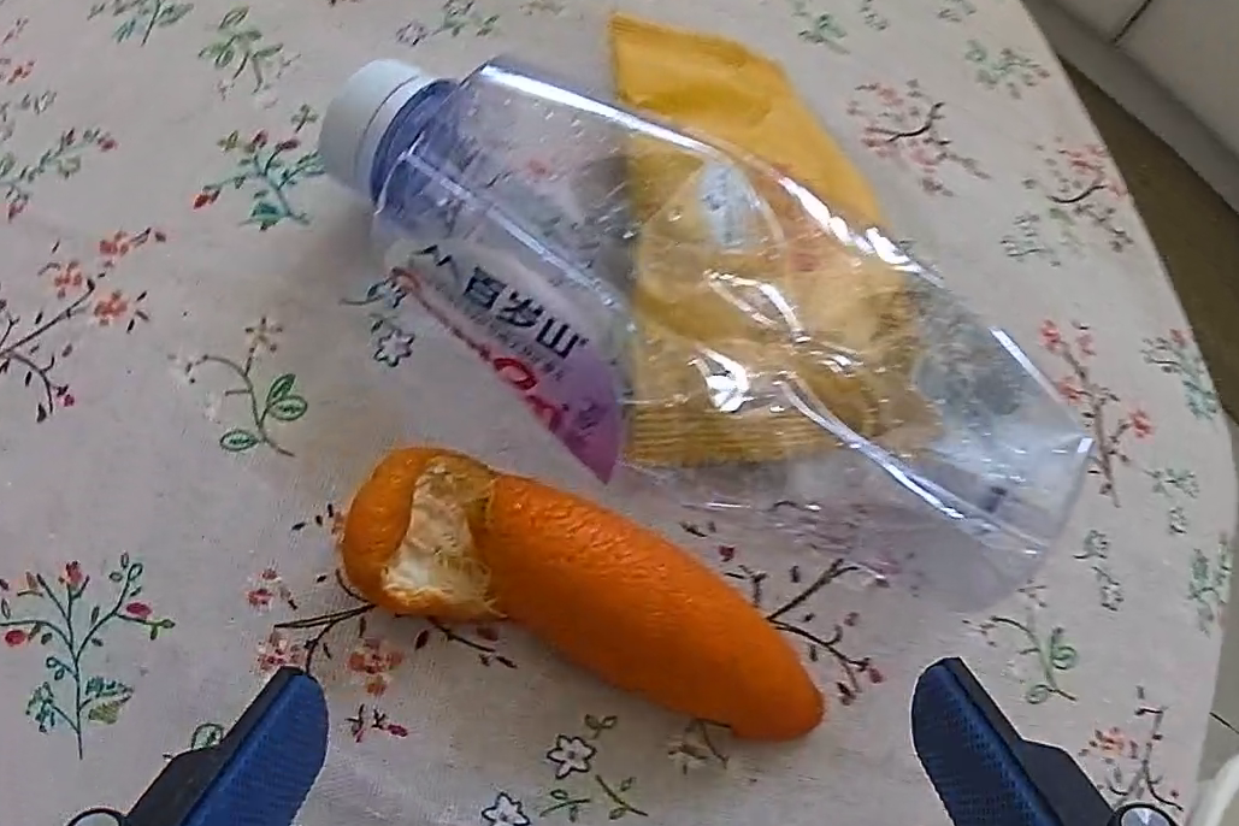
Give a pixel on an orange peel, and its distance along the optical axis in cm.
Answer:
[588, 584], 13.1 cm
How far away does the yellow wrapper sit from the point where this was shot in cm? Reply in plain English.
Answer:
That's 19.3 cm.
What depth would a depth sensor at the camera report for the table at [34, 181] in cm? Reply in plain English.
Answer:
I'd say 15.9 cm.
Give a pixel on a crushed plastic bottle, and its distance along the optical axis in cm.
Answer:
[696, 349], 15.0 cm
